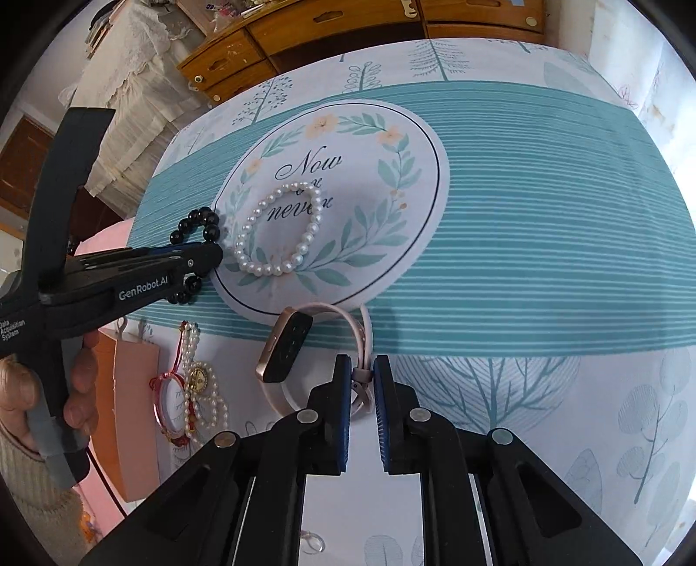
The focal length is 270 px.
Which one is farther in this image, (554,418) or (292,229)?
(292,229)

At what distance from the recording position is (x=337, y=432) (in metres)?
0.073

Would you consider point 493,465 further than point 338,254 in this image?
No

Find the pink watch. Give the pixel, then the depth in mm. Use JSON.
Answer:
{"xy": [286, 343], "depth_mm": 144}

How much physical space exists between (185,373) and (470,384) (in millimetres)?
211

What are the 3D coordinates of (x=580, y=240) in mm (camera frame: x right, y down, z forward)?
(134, -35, 118)

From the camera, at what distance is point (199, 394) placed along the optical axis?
17.4cm

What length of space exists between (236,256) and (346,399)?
0.151 m

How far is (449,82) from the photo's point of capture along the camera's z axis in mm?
177

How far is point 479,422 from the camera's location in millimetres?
117

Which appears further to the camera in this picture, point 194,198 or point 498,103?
point 194,198

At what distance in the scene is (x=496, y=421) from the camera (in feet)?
0.375

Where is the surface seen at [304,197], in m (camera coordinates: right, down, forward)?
(-0.041, -0.075, 0.186)

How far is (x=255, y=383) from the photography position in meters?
0.161

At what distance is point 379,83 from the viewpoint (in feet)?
0.656

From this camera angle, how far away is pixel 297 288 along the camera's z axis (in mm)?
167

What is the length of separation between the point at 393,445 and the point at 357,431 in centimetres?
7.4

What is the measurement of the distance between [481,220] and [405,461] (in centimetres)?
13.3
